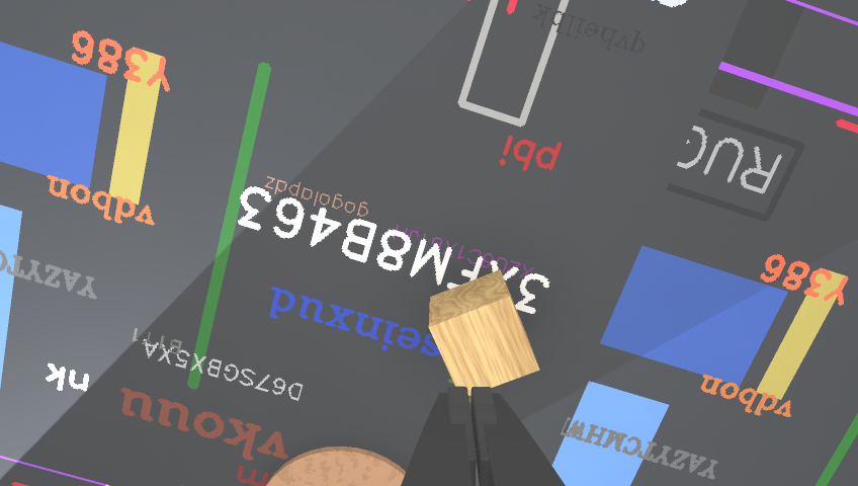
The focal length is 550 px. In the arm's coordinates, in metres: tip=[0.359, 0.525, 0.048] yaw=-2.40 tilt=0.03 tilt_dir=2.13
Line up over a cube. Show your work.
Cube: pixel (481, 333)
Where the gripper would land: (456, 279)
Offset right in the picture ≈ 0.010 m
Offset up in the picture ≈ -0.012 m
Picture right, in the arm's axes = (cos(yaw), sin(yaw)) = (cos(-2.40), sin(-2.40)) = (-0.737, -0.675)
Picture up, in the arm's axes = (-sin(yaw), cos(yaw)) = (0.675, -0.737)
Move = offset right × picture right + offset up × picture up = 0.010 × (-0.737, -0.675) + (-0.012) × (0.675, -0.737) = (-0.015, 0.002) m
Target = tip + move = (0.359, 0.525) + (-0.015, 0.002) = (0.344, 0.527) m
Distance to move = √((-0.015)² + 0.002²) = 0.015 m
Lined up before the move (within 0.02 m)? 0.015 < 0.02, so yes
